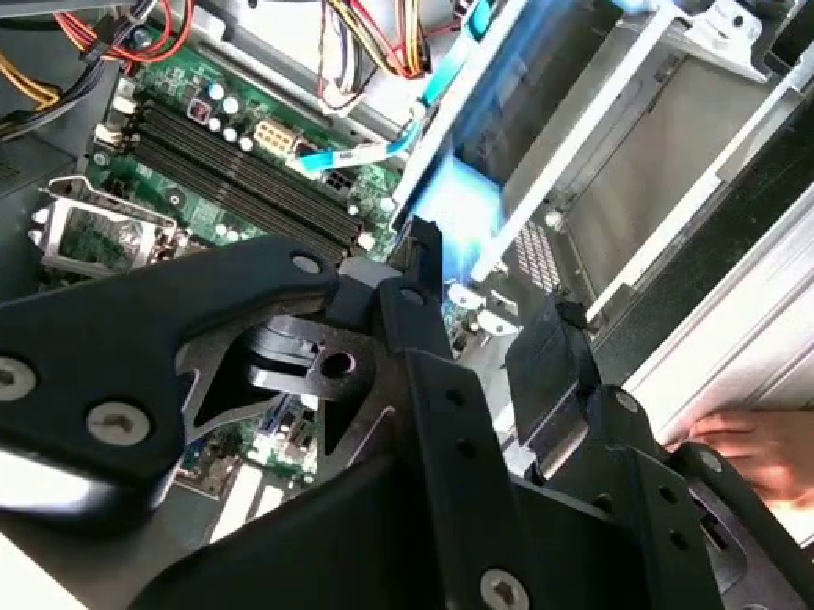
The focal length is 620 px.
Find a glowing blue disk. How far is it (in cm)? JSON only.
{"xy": [455, 182], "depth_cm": 20.4}
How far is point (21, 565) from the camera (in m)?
0.06
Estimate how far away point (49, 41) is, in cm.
32.3
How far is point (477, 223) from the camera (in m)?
0.21
